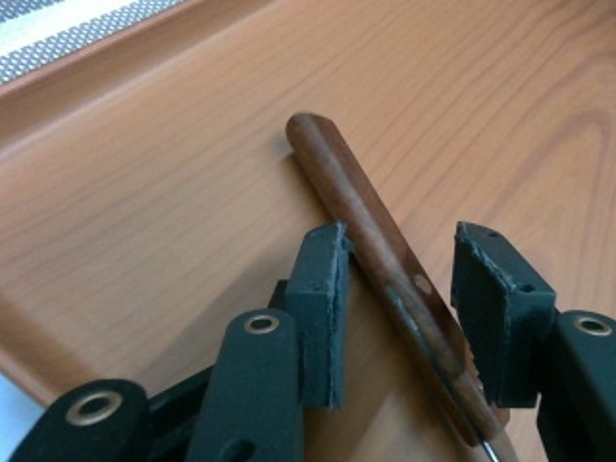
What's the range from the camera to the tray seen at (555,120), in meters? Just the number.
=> 0.184
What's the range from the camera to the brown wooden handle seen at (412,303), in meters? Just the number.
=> 0.093
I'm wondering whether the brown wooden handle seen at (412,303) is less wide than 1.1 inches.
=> yep
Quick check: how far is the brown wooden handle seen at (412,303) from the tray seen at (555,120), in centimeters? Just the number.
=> 13.4
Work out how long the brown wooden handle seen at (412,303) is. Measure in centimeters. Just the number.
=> 8.8
